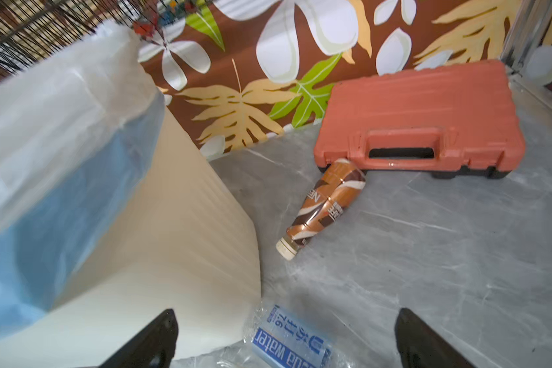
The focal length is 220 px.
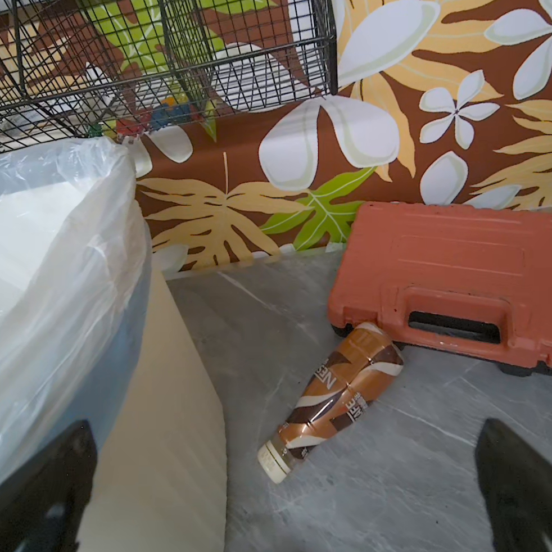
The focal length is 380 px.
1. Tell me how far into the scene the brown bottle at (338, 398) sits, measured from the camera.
It's about 0.352 meters away.
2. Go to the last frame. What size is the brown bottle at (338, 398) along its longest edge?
Estimated 0.165 meters.
